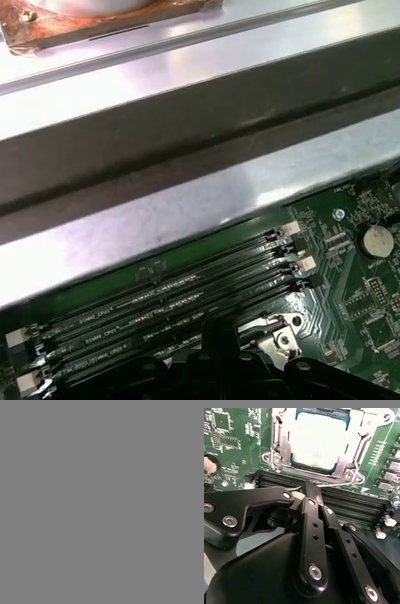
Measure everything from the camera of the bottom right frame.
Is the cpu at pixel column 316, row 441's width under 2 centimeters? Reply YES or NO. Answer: NO
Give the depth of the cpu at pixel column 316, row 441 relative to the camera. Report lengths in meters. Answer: about 0.141 meters
